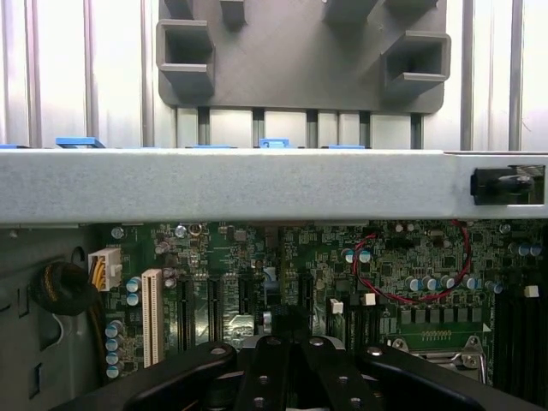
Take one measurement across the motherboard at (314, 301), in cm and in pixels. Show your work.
True size ≈ 27.5 cm
Opposite edges: (104, 301), (495, 301)
Size in pixels = 495 - 104 = 391 px
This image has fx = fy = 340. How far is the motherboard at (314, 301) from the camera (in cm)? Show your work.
Distance from the camera = focal length * true size / size in pixels = 340 * 27.5 / 391 = 23.9 cm
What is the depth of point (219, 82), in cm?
23.9
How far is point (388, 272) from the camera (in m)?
0.23
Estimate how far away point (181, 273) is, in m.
0.23
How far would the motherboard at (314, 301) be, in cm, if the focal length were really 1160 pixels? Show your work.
Distance from the camera = focal length * true size / size in pixels = 1160 * 27.5 / 391 = 81.6 cm
